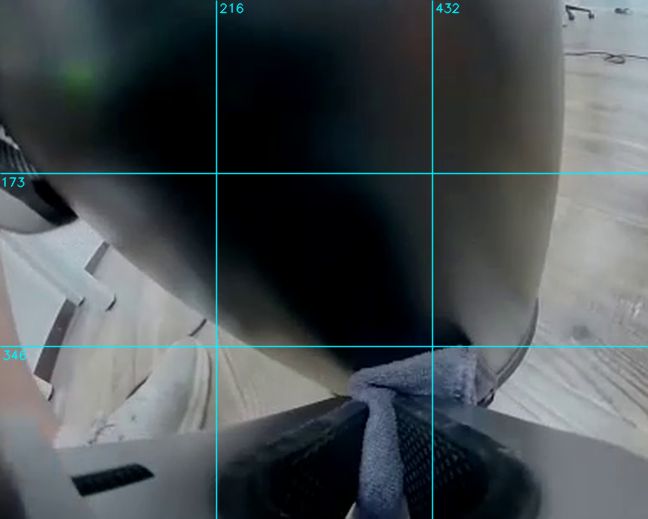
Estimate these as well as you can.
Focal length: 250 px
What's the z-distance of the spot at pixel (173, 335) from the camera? 16 inches.
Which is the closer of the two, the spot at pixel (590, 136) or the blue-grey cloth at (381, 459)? The blue-grey cloth at (381, 459).
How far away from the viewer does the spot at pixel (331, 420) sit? 3 inches.
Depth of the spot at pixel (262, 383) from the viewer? 10 inches.
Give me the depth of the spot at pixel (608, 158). 8 inches.
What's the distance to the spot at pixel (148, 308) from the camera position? 22 inches.
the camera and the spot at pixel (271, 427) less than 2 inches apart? Nope.
